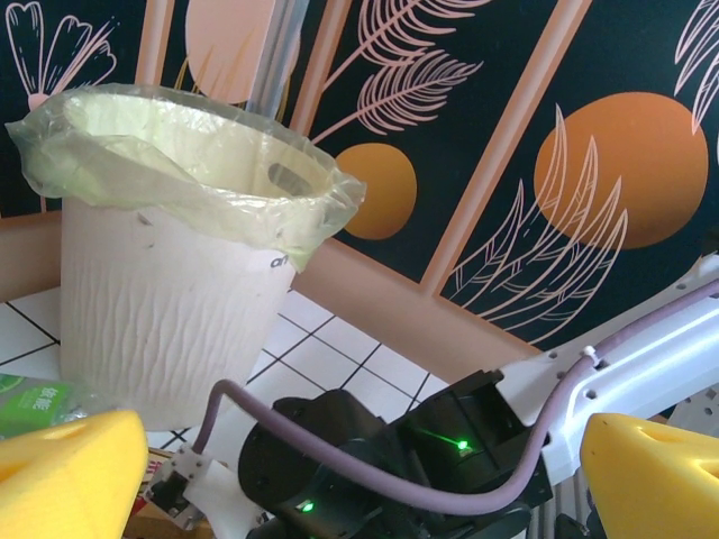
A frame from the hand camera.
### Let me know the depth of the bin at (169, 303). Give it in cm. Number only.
39.9

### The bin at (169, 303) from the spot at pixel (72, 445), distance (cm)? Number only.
34.7

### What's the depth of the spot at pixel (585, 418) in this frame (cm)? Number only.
24.5

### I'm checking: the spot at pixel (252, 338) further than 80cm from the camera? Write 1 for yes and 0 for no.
0

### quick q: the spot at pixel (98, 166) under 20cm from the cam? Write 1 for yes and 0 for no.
0

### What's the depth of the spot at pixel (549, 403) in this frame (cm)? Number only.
24.0

